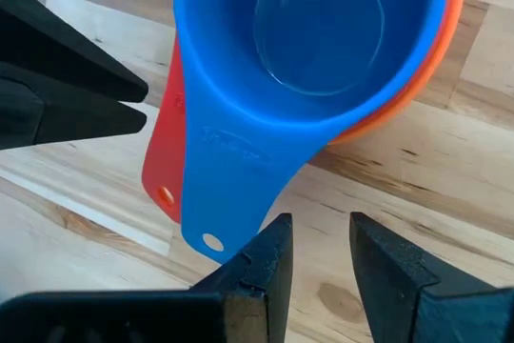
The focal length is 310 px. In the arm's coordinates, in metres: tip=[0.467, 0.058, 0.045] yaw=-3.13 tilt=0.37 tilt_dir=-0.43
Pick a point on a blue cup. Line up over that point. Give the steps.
Blue cup: at (317, 57)
Spot straight below the gripper: (348, 191)
Gap right in the picture ≈ -0.013 m
Gap up in the picture ≈ 0.061 m
Picture right, in the arm's axes = (cos(yaw), sin(yaw)) = (cos(-3.13), sin(-3.13)) = (-1.000, -0.012)
Picture up, in the arm's axes = (-sin(yaw), cos(yaw)) = (0.012, -1.000)
Move = gap right · picture right + gap up · picture up = -0.013 · (-1.000, -0.012) + 0.061 · (0.012, -1.000) = (0.014, -0.061) m
Target = tip + move = (0.467, 0.058) + (0.014, -0.061) = (0.481, -0.003) m
Length of the move = √(0.014² + (-0.061)²) = 0.063 m
Lined up already (within 0.02 m)? 0.063 ≥ 0.02, so no
